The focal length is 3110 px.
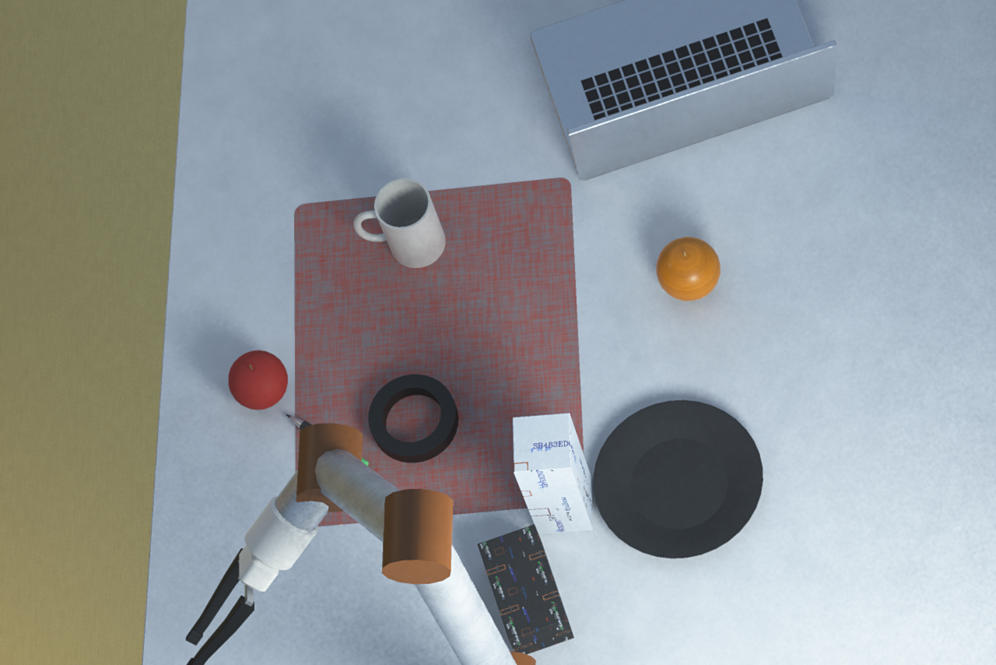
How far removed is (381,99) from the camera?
421.2 centimetres

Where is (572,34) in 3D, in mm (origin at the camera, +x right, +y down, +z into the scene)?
(100, -401, 4194)

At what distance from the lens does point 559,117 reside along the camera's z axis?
414.4 centimetres

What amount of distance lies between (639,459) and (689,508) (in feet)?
0.308

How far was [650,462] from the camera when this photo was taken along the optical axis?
3924mm

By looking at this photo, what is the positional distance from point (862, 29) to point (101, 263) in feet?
5.118

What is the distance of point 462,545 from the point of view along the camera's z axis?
3920 mm

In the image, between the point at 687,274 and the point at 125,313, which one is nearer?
the point at 687,274

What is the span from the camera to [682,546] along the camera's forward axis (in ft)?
12.658

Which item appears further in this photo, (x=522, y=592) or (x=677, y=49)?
(x=677, y=49)

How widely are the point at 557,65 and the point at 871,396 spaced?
0.642m

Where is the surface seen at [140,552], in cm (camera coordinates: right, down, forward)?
(-56.7, 34.8, 493.2)

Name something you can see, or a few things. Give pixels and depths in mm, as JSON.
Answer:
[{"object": "box", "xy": [525, 590], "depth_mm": 3808}]

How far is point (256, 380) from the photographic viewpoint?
3986mm

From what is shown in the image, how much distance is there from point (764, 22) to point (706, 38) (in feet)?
0.264

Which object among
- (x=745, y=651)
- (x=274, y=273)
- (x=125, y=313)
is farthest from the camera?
(x=125, y=313)

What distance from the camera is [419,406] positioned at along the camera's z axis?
4.010m

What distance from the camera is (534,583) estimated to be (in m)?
3.810
